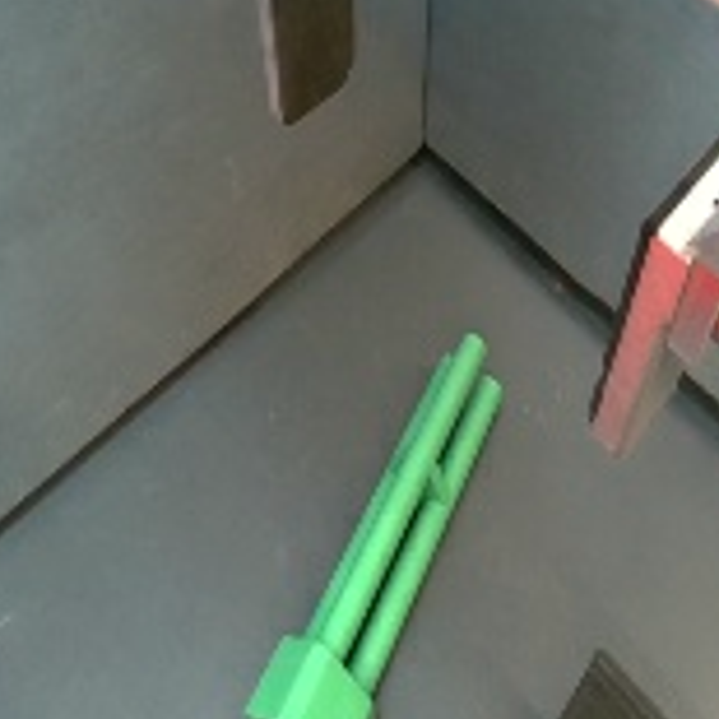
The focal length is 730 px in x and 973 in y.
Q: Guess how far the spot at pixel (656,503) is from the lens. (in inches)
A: ~12.2 in
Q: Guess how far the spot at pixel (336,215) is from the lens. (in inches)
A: ~15.1 in
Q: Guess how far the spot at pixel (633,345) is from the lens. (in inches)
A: ~4.8 in
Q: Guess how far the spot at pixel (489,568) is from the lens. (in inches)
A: ~11.8 in
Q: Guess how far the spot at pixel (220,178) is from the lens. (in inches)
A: ~13.9 in
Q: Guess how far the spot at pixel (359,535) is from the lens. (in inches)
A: ~11.6 in
